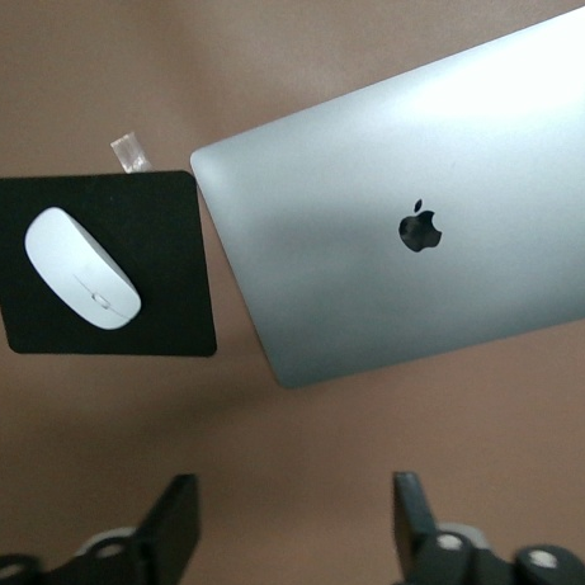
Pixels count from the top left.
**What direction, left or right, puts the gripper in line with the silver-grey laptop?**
right

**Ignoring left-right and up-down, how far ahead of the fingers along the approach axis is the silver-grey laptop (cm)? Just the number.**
21.4

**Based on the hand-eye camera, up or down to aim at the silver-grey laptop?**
up

